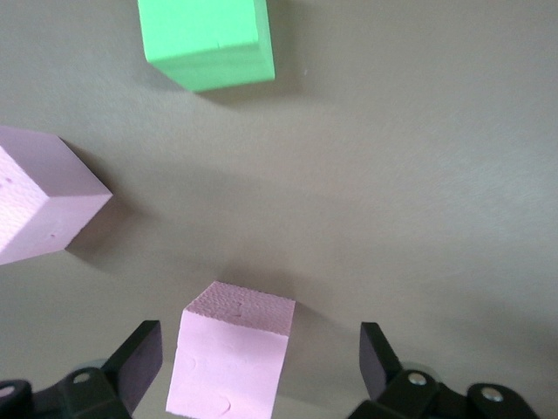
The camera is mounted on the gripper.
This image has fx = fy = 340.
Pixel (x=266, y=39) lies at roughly 18.7 cm from the camera.
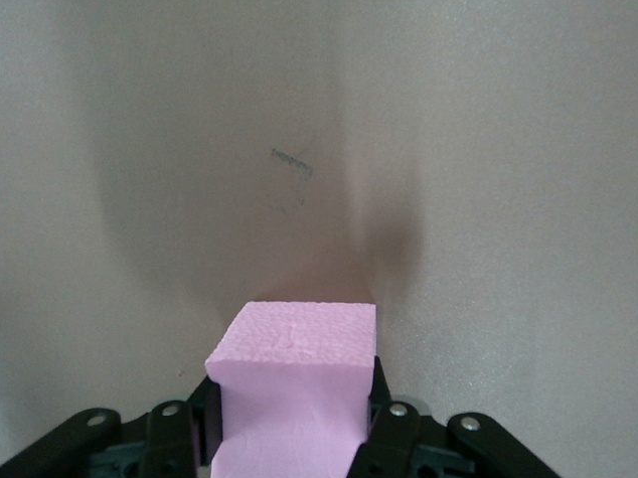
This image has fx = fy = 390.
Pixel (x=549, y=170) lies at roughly 15.4 cm from the camera.
